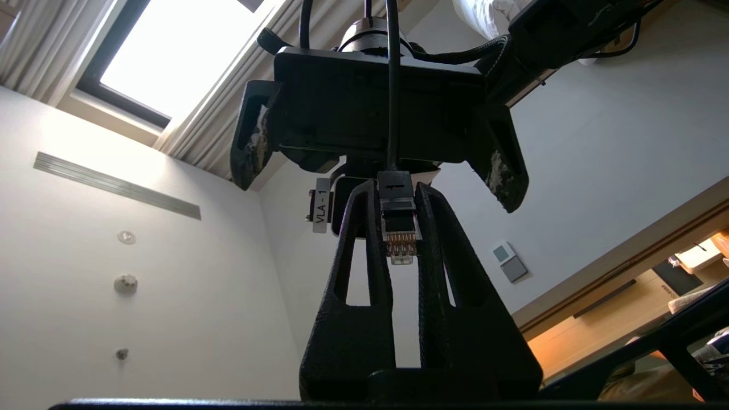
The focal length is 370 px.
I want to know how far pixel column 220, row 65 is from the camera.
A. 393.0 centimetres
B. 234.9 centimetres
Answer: B
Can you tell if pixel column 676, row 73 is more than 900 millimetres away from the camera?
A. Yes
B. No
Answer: A
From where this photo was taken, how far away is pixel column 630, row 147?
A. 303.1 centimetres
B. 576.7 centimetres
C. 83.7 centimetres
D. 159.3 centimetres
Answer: D
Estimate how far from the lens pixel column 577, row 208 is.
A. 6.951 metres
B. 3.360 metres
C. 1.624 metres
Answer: C
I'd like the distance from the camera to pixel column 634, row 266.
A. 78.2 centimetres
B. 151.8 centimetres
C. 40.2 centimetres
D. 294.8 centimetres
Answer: B
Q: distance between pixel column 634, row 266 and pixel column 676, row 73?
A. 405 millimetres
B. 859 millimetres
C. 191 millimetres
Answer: B
